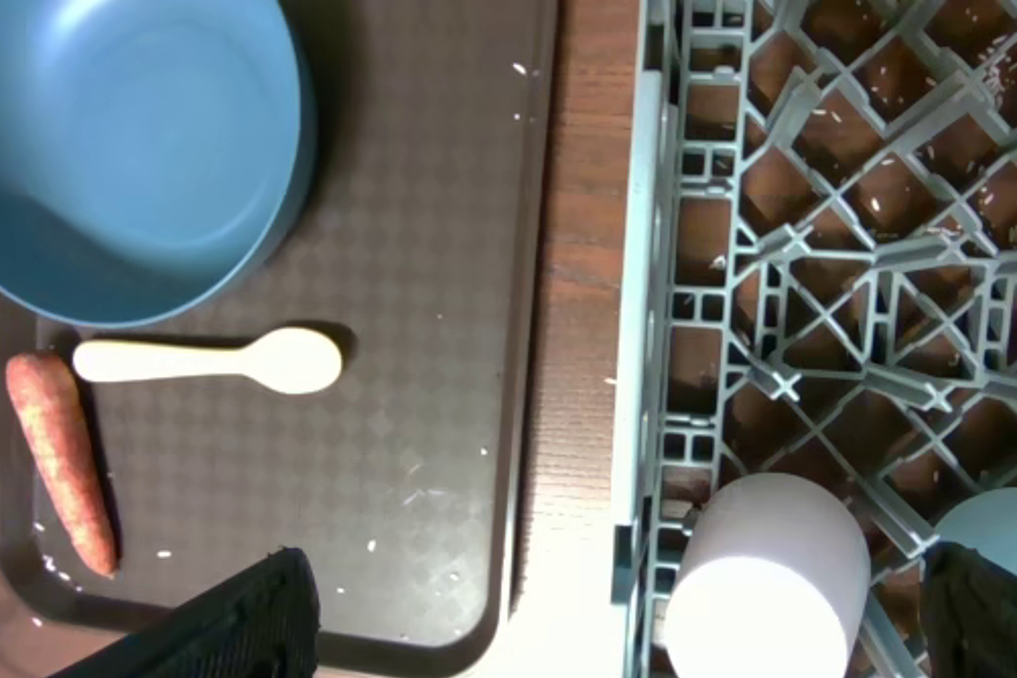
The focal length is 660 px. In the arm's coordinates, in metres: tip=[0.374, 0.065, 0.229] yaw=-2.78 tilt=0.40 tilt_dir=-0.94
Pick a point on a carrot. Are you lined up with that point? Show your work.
Carrot: at (39, 386)
Spot straight below the gripper: (655, 427)
Offset right in the image ≈ -0.325 m
Offset up in the image ≈ 0.009 m
Image right, in the arm's axes = (cos(yaw), sin(yaw)) = (cos(-2.78), sin(-2.78)) = (-0.935, -0.354)
Image up, in the arm's axes = (-sin(yaw), cos(yaw)) = (0.354, -0.935)
Move = offset right * image right + offset up * image up = -0.325 * (-0.935, -0.354) + 0.009 * (0.354, -0.935) = (0.307, 0.107) m
Target = tip + move = (0.374, 0.065) + (0.307, 0.107) = (0.681, 0.172) m
Distance to move = sqrt(0.307^2 + 0.107^2) = 0.325 m
Lined up (within 0.02 m)? 0.325 >= 0.02, so no
